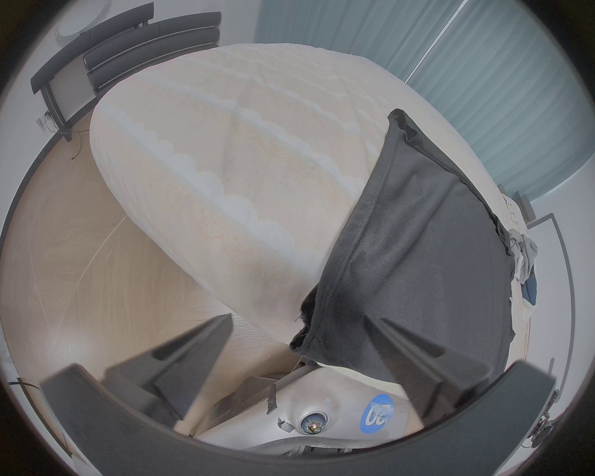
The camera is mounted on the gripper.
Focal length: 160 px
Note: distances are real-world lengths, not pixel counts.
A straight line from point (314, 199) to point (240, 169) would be 5.7 cm long.
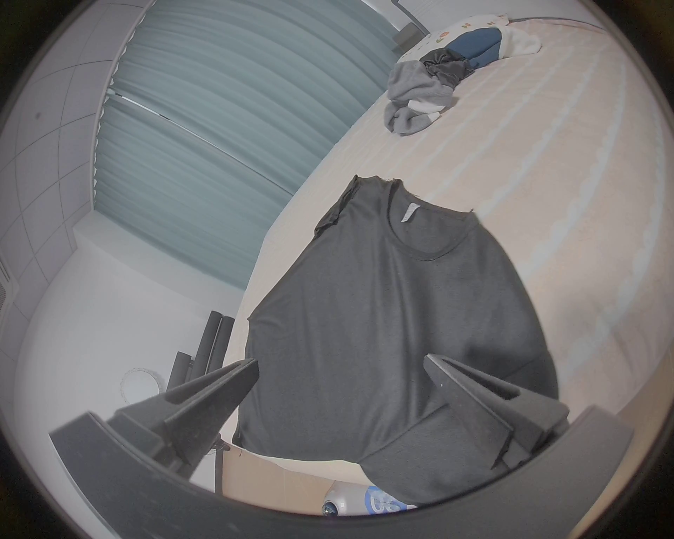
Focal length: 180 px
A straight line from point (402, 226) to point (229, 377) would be 24.7 cm long.
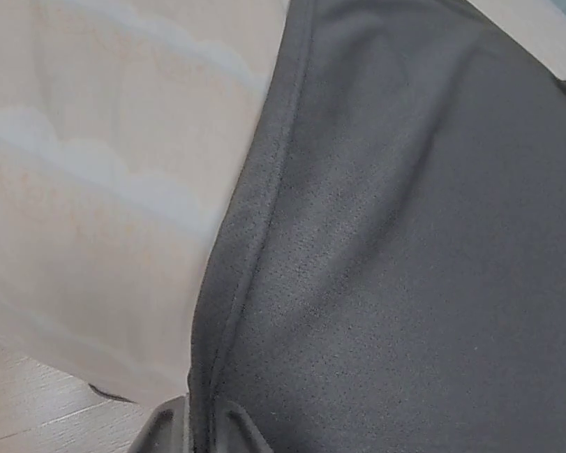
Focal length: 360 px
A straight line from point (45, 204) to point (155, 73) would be 7.1 cm long.
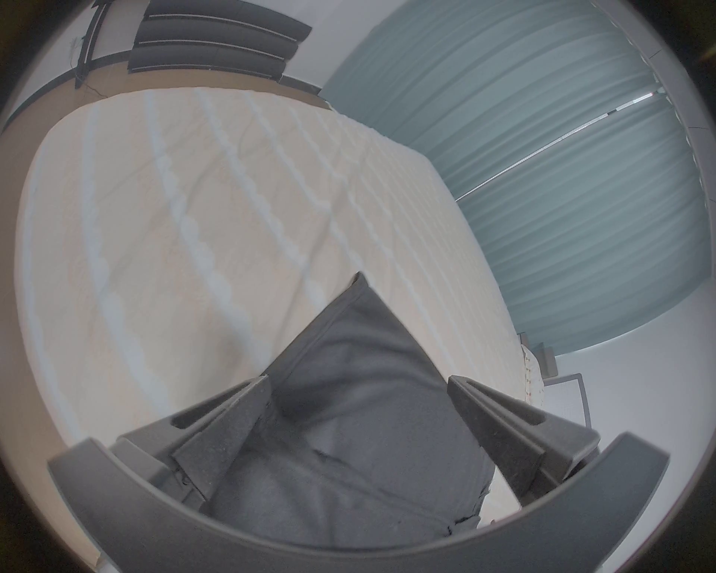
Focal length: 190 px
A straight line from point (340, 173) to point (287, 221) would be 16.3 cm long.
